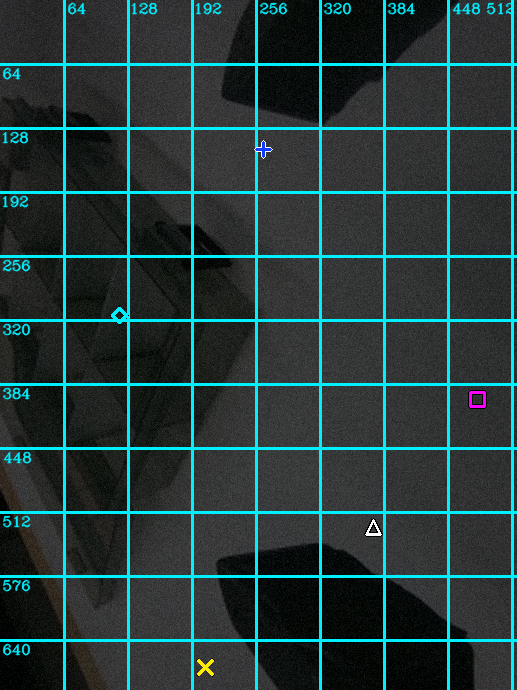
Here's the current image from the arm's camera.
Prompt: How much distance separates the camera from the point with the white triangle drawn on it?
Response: Estimated at 170 mm.

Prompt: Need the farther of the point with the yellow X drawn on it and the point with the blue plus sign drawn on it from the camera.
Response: That's the point with the yellow X drawn on it.

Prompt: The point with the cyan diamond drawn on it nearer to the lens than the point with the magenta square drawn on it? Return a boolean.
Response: false

